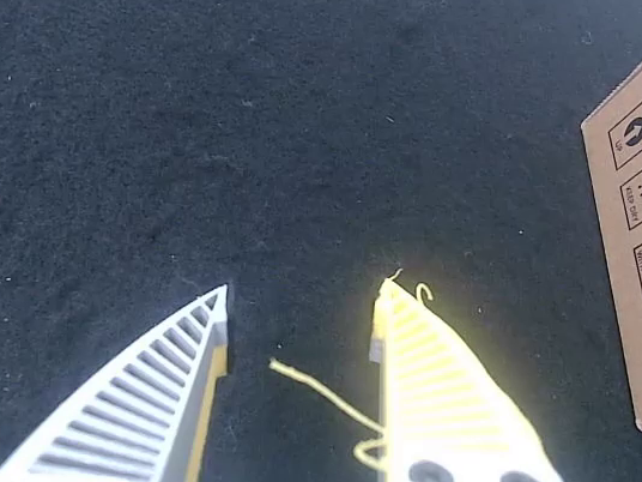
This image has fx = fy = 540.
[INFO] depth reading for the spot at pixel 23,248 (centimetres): 18.3
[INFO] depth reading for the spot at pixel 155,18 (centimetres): 24.9
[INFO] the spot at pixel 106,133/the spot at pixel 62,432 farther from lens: spot at pixel 106,133
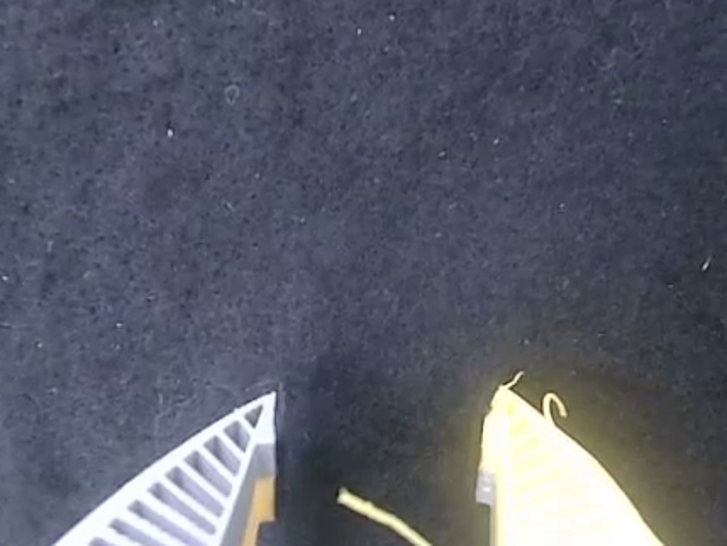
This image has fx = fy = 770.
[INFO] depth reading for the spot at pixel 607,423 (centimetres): 14.0
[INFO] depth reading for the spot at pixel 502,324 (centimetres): 14.2
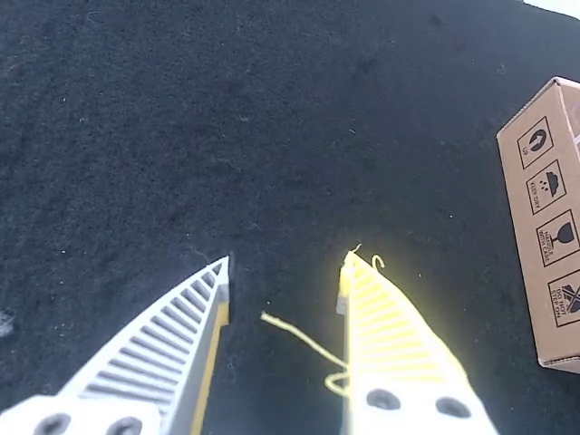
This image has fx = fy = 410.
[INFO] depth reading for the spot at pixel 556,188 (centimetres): 21.7
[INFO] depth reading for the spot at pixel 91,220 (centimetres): 19.1
